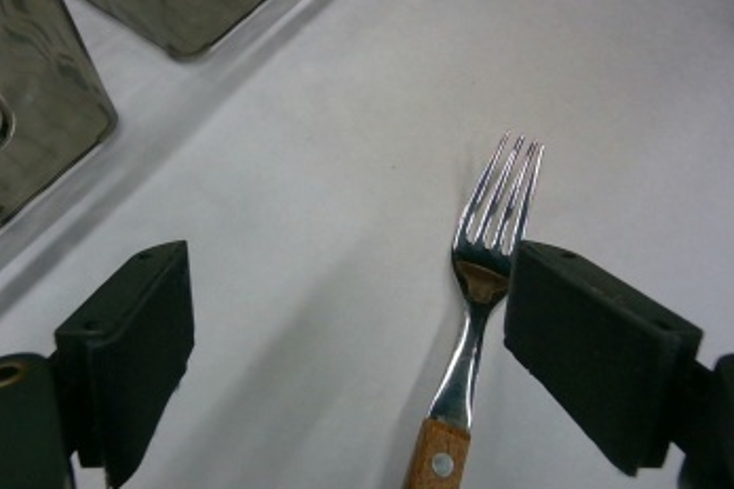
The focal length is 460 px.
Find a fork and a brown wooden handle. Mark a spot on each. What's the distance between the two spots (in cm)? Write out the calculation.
Fork: pixel (494, 216), depth: about 17.2 cm
Brown wooden handle: pixel (443, 441), depth: about 12.8 cm
Difference in the image plane: about 7.3 cm
Depth difference = 17.2 - 12.8 = 4.4 cm
Total distance = sqrt(difference in the image plane^2 + depth difference^2) = sqrt(7.3^2 + 4.4^2) = 8.5 cm
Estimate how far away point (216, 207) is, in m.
0.168
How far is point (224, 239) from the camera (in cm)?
16.3
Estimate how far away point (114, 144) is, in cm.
17.7
